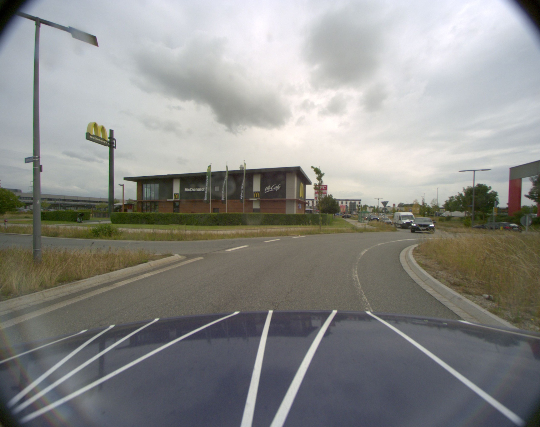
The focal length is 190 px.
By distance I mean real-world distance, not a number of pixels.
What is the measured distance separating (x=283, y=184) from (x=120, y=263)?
3066 cm

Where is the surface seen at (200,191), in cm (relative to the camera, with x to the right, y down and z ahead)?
(-1448, -505, 3901)

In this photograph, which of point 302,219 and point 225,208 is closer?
point 302,219

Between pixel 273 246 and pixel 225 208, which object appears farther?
pixel 225 208

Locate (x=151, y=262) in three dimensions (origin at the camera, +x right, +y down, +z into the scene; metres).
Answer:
(-3.79, 1.49, 6.03)

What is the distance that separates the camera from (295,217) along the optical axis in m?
26.4

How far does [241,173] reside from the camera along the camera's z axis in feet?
112

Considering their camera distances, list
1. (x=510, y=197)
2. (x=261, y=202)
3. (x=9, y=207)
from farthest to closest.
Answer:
(x=510, y=197), (x=261, y=202), (x=9, y=207)

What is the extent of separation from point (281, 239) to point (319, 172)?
8180 mm

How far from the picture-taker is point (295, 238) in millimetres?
13580

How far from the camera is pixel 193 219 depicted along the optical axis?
73.4 ft

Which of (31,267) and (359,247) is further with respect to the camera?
(359,247)

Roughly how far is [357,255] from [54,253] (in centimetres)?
1130

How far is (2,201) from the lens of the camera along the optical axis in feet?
61.4

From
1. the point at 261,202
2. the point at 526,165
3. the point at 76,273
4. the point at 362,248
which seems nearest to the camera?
the point at 76,273

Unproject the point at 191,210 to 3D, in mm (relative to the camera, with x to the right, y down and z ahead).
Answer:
(-16694, -1057, 39945)

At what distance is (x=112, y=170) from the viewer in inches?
1692

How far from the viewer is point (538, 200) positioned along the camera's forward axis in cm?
2663

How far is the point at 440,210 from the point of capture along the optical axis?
205 ft

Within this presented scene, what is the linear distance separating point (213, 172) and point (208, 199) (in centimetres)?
595

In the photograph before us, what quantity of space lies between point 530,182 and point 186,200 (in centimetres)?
5798

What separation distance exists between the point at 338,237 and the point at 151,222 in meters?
23.1

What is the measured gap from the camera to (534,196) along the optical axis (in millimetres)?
27270
